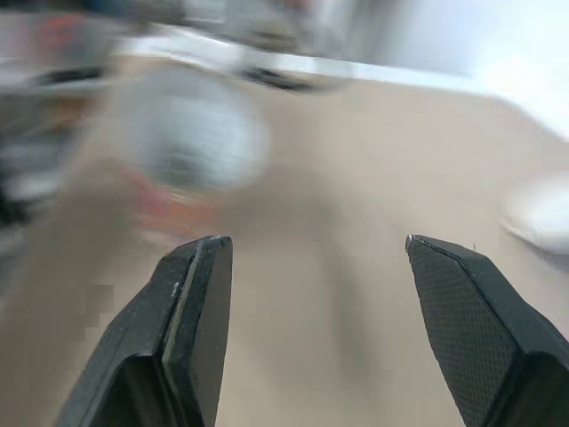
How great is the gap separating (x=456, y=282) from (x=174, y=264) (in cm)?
6.1

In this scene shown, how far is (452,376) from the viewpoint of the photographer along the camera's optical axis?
7.6 cm

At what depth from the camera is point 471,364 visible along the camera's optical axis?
0.069 m

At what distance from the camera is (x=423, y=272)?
94 millimetres

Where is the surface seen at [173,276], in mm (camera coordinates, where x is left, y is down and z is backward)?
(23, 12, -70)

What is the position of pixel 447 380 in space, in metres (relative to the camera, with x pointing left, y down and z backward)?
(-0.037, 0.038, -0.079)

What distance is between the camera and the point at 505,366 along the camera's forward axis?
6.0cm

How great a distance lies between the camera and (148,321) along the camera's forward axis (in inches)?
2.41

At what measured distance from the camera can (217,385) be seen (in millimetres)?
73

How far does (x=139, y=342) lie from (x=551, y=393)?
6.9 cm

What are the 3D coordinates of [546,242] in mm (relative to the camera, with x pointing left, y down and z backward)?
(-260, 26, -341)

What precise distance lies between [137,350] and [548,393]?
0.069 metres

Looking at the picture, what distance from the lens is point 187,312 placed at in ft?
0.207

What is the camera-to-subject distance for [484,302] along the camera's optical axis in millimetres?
66

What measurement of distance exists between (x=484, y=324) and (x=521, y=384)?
11 millimetres

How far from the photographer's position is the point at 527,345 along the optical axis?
0.058 meters
